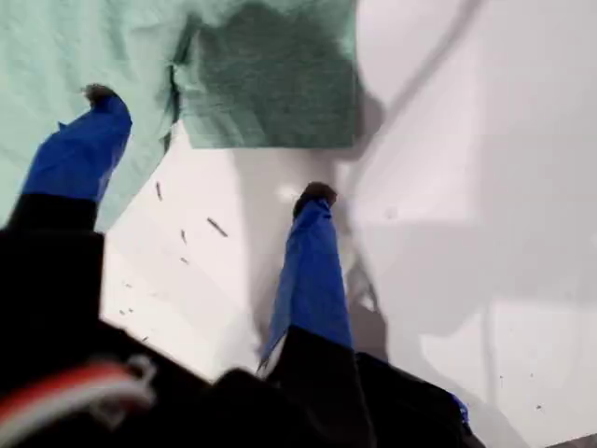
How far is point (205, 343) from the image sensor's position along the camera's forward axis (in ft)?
0.973

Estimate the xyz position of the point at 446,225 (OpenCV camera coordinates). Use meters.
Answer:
(0.072, 0.001, 0.219)

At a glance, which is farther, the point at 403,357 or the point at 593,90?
the point at 403,357

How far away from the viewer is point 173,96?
0.217 m

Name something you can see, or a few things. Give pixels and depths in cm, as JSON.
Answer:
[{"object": "tshirt", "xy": [271, 84], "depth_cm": 20.0}]

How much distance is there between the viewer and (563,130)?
18.8 cm

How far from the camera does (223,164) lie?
0.231 meters

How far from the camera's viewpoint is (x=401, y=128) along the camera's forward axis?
0.201 meters

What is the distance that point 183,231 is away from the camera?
10.12 inches

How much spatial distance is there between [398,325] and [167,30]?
0.188 m

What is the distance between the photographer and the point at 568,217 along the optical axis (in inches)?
8.04

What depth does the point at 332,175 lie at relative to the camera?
0.720 feet

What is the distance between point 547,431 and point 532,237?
134 mm

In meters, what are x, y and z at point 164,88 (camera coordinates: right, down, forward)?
(-0.060, -0.063, 0.212)

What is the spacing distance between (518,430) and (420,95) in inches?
8.26

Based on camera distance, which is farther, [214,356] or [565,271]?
[214,356]

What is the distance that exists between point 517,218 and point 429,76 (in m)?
0.077
